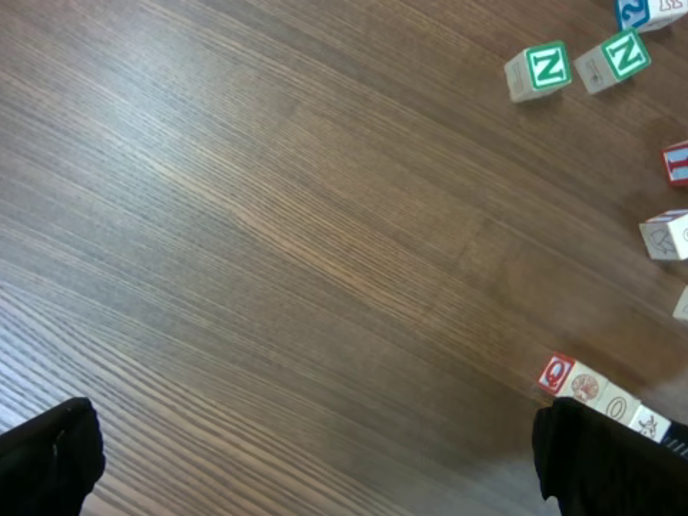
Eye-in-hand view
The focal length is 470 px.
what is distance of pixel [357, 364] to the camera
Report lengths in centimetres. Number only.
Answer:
34.7
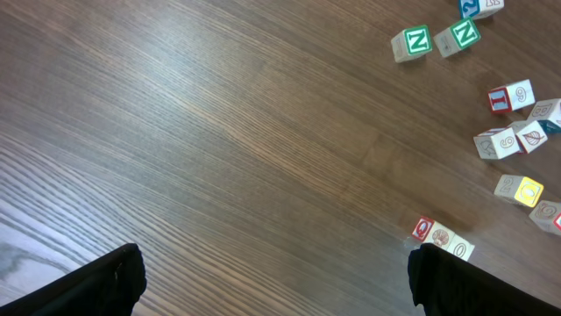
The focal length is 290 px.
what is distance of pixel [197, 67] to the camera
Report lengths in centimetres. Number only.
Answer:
33.1
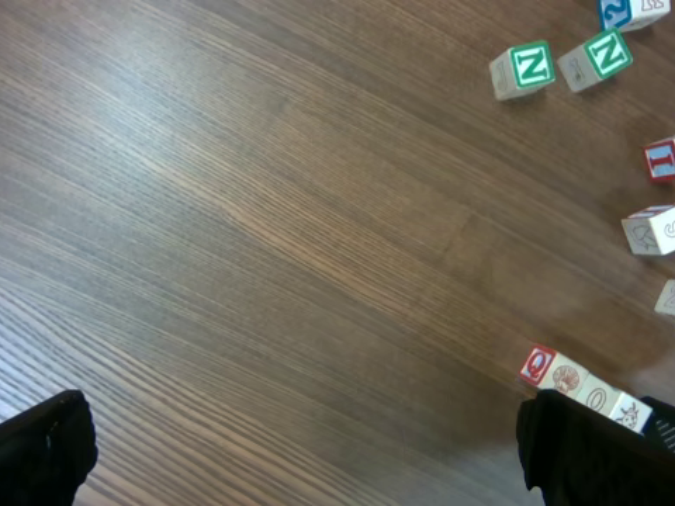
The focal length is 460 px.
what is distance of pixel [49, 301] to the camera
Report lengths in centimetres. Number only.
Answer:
31.6
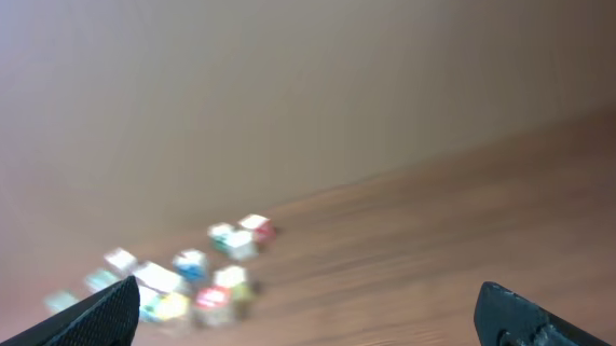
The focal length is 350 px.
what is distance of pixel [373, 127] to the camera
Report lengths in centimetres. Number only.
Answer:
61.2
